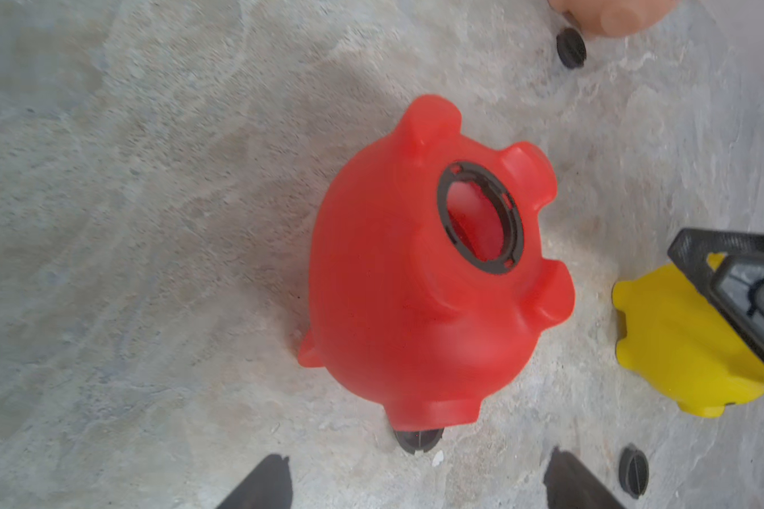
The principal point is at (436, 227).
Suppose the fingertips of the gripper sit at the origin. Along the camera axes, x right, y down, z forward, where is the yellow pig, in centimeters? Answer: (19.6, 2.3, 19.4)
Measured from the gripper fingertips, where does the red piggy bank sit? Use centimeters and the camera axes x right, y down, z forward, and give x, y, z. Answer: (-0.3, -3.8, 1.6)
